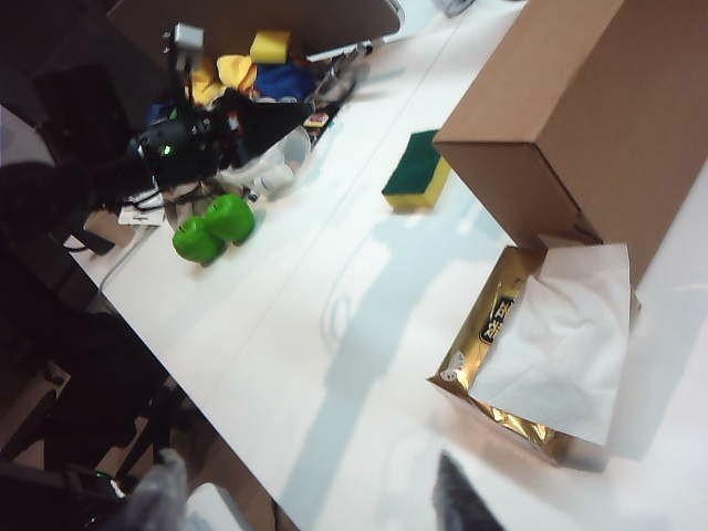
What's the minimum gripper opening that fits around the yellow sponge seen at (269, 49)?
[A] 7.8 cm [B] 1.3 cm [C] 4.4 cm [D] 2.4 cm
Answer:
[A] 7.8 cm
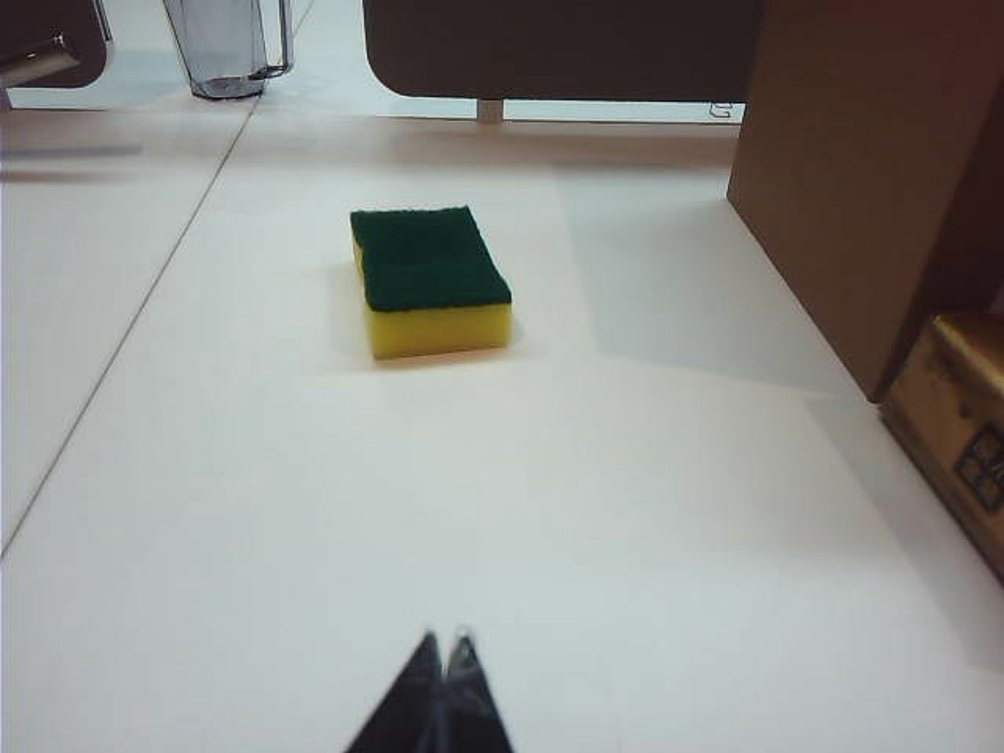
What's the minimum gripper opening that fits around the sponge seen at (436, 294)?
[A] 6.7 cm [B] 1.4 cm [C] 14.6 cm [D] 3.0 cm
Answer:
[A] 6.7 cm
